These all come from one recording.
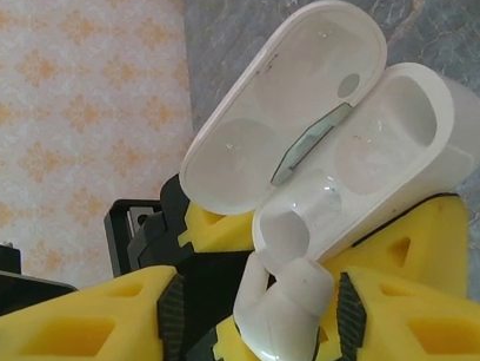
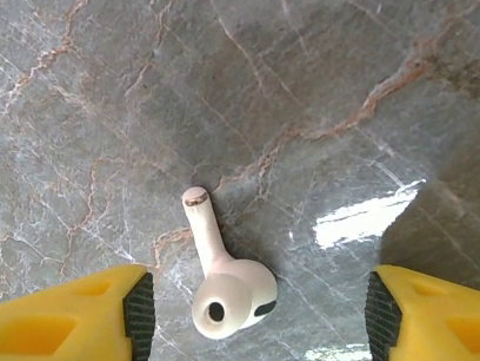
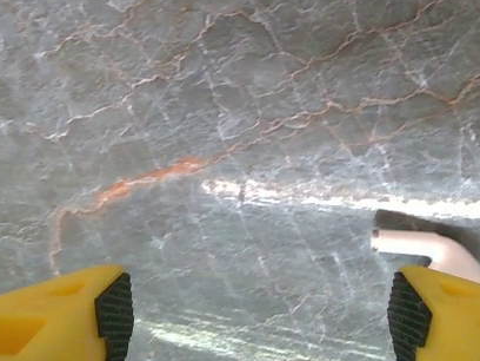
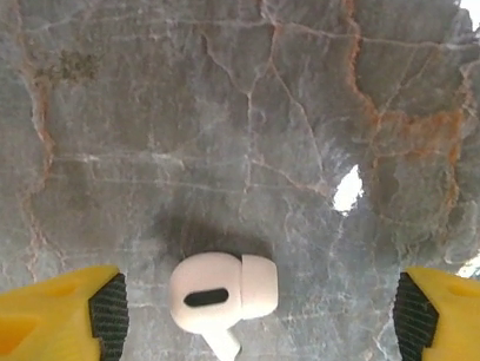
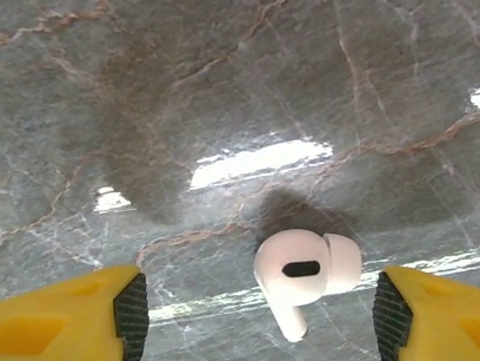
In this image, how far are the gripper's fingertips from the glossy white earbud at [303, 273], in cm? Roughly 0.9 centimetres.
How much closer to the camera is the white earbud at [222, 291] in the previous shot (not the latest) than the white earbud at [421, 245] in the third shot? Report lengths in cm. 4.5 centimetres.
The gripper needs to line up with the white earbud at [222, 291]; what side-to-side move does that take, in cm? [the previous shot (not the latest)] 0.7 centimetres left.
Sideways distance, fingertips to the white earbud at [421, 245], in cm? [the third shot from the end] 4.7 centimetres right.
